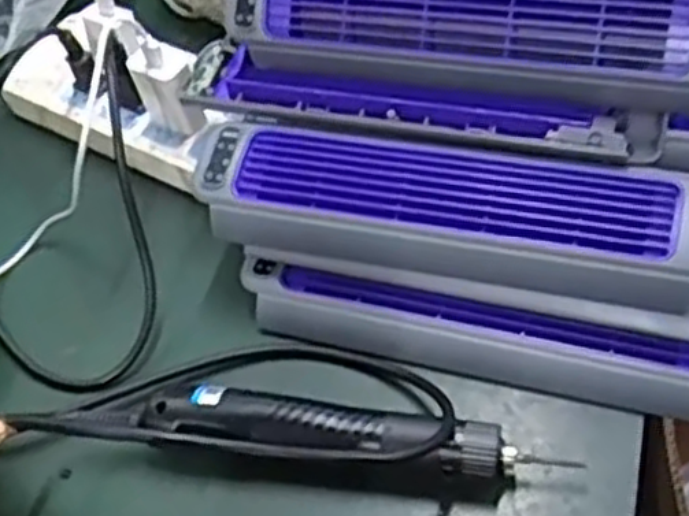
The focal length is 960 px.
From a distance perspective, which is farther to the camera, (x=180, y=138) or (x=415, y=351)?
(x=180, y=138)

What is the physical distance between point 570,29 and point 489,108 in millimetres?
61

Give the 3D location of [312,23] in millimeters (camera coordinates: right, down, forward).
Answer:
(-19, -142, 589)

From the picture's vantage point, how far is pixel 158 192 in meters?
0.668

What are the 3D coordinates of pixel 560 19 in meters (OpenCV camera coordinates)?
(0.120, -0.132, 0.536)

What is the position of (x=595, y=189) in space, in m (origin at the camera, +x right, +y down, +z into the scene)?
(0.137, -0.037, 0.523)

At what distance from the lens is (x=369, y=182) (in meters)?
0.560

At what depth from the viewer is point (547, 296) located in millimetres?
534

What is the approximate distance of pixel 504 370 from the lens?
1.814ft

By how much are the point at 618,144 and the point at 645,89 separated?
32mm

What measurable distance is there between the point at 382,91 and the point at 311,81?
0.047 m

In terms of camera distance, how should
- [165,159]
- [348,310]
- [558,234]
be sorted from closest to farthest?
[558,234] < [348,310] < [165,159]

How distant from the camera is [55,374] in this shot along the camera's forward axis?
1.961 feet

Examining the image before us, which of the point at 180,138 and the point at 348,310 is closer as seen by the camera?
the point at 348,310

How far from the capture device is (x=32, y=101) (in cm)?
72.5

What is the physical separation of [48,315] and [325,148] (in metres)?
0.218

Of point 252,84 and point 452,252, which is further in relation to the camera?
point 252,84

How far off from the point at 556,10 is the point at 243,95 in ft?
0.643

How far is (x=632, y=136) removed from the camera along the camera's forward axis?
1.826ft

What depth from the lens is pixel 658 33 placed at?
0.514 meters

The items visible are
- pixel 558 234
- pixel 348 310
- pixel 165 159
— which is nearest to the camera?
pixel 558 234

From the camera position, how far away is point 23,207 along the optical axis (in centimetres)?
69.4

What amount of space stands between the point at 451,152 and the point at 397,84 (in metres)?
0.055
